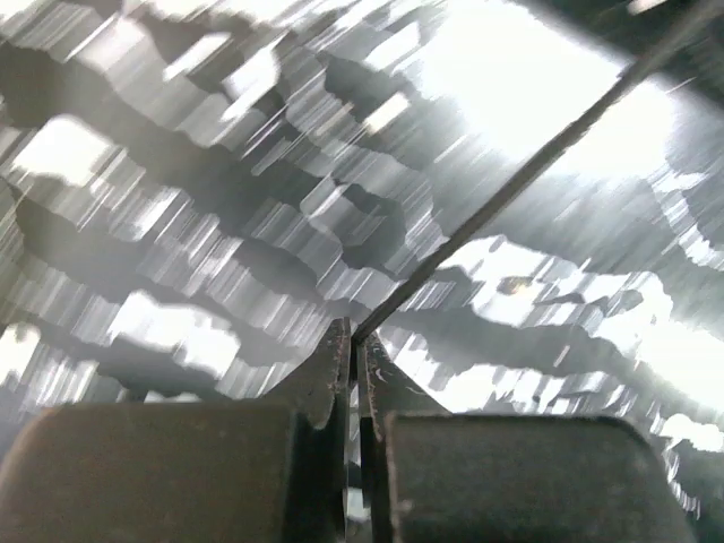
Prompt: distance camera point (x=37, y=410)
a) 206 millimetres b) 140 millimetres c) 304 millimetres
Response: a) 206 millimetres

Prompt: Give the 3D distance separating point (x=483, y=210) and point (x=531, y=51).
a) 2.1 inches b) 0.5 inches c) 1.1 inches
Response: a) 2.1 inches

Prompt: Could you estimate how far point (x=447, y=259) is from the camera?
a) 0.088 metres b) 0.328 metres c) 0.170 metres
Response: c) 0.170 metres

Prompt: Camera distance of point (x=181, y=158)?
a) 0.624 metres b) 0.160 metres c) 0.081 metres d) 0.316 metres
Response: b) 0.160 metres

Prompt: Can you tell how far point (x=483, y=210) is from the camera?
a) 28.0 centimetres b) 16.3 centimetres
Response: b) 16.3 centimetres

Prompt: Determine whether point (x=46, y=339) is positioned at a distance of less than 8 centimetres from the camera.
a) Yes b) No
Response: b) No

